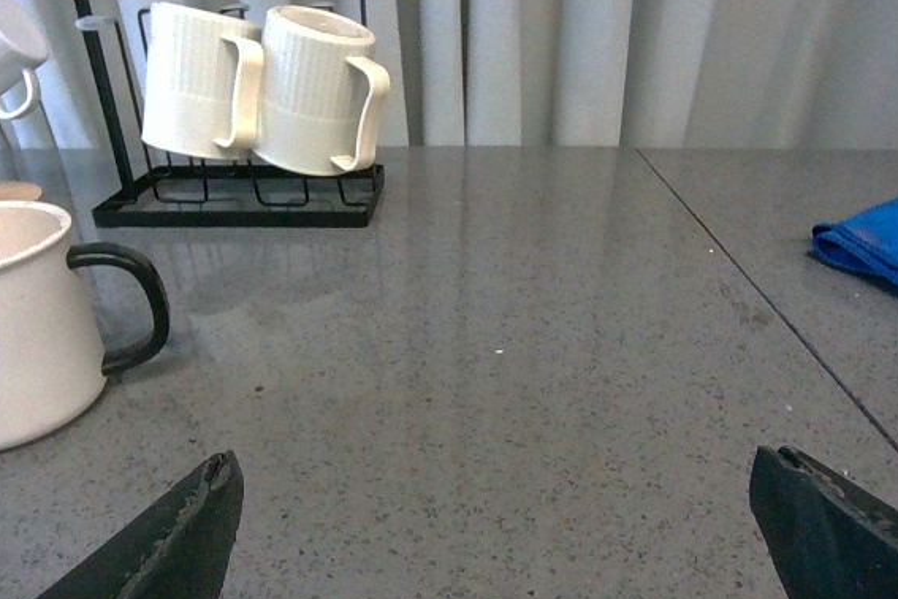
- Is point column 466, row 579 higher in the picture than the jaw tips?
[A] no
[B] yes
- [A] no
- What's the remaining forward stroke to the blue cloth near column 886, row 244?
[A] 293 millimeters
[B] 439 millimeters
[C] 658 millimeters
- [A] 293 millimeters
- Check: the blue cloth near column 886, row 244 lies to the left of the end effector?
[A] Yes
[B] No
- [B] No
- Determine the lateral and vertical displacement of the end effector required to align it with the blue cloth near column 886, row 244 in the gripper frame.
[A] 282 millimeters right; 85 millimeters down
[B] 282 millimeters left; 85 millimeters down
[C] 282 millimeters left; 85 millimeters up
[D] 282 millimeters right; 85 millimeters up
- [A] 282 millimeters right; 85 millimeters down
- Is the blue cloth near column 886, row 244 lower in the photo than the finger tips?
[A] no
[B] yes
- [A] no
